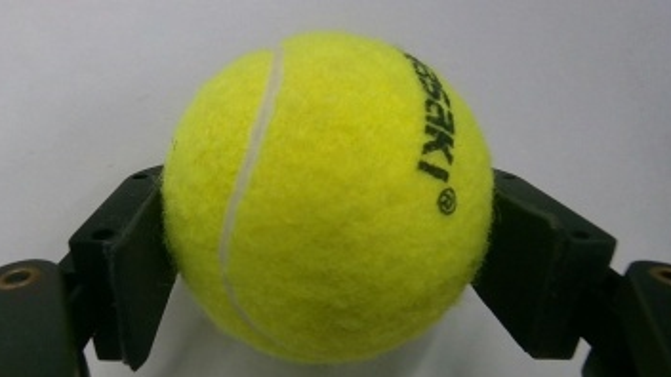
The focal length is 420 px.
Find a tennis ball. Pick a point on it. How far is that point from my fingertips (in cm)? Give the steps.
Where the fingertips would meet: at (309, 210), depth ~ 10.8 cm
Tennis ball: at (328, 176), depth ~ 6.2 cm
Ahead = object depth - fingertip depth = 6.2 - 10.8 = -4.6 cm
Right of the fingertips ~ 0.1 cm
Down from the fingertips ~ -0.3 cm
Total distance = sqrt(ahead**2 + right**2 + down**2) = sqrt((-4.6)**2 + 0.1**2 + (-0.3)**2) = 4.6 cm
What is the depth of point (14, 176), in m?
0.12
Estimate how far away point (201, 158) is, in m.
0.07
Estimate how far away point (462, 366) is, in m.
0.11
